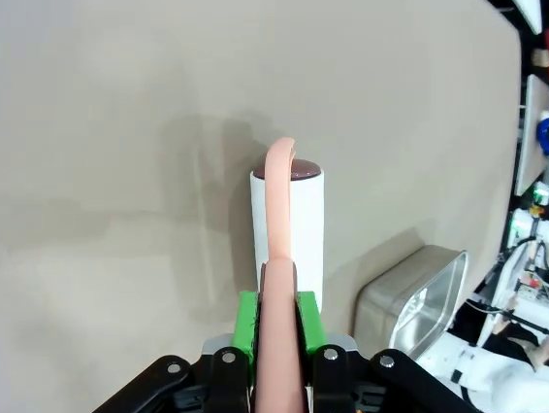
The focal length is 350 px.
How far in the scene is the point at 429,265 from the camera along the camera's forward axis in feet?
1.18

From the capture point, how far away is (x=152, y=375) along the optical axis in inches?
3.76

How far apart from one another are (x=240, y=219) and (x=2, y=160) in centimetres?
14.3

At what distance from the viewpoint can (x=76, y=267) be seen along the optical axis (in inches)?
6.26

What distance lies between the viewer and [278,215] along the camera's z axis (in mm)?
163

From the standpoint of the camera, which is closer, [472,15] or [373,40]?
[373,40]

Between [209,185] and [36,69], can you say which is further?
[209,185]

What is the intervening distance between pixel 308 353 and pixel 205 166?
4.82 inches

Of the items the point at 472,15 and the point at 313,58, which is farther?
the point at 472,15

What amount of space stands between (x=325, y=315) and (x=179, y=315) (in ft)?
0.50

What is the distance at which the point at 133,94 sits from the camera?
15.8 centimetres

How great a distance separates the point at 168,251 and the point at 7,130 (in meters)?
0.11

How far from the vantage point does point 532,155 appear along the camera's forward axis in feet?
4.97

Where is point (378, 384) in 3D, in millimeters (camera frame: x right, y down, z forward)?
(32, 55, 96)

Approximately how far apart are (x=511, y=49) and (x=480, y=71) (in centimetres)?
24.5

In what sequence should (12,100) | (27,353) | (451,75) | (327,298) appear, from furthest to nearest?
1. (451,75)
2. (327,298)
3. (27,353)
4. (12,100)

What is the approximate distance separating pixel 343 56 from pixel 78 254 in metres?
0.22

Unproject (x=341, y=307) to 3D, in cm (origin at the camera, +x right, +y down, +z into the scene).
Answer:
(6.6, 9.8, 32.8)

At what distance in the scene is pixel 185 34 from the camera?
16.6cm

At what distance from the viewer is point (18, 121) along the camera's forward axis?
0.12m

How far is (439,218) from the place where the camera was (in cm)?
44.2

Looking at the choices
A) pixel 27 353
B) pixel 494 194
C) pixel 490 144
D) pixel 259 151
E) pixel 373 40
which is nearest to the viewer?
pixel 27 353

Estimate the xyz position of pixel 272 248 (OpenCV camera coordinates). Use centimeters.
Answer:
(-0.1, 1.9, 16.3)
